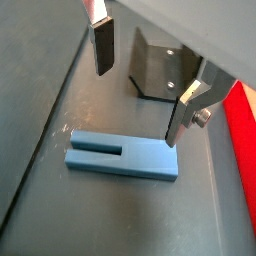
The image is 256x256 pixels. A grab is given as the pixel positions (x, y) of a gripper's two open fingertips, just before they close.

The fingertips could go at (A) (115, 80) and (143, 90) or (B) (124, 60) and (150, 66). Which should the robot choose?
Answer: B

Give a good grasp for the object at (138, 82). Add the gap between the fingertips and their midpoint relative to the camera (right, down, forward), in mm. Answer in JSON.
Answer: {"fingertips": [[125, 54], [151, 60]], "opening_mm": 53, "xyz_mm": [26, -107, 310]}

